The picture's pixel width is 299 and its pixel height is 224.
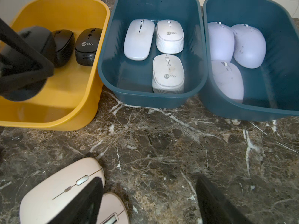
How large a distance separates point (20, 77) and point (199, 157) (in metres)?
0.24

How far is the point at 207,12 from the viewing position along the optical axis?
0.880 feet

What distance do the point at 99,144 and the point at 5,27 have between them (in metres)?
0.16

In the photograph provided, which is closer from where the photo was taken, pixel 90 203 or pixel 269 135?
pixel 90 203

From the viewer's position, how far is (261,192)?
0.19 m

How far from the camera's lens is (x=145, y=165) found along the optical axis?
199 mm

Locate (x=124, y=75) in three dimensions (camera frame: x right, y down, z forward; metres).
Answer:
(-0.052, -0.069, 0.256)

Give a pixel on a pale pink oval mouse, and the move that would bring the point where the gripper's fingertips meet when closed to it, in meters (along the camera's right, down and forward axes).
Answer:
(58, 189), offset (-0.119, 0.044, 0.068)

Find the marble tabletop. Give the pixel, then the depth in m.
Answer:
(165, 139), 0.214 m

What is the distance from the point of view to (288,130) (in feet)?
0.73

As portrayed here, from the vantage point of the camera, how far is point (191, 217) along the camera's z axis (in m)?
0.18

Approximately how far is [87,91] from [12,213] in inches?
7.38

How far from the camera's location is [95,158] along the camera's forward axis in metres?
0.20

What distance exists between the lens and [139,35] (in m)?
0.26

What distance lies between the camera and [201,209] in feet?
0.29

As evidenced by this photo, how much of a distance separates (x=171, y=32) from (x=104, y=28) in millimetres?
132

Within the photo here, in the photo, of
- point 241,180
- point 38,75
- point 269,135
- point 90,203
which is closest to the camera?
point 90,203

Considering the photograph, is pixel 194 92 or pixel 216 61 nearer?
pixel 194 92

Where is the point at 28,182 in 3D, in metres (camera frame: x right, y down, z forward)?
(-0.180, 0.097, 0.187)
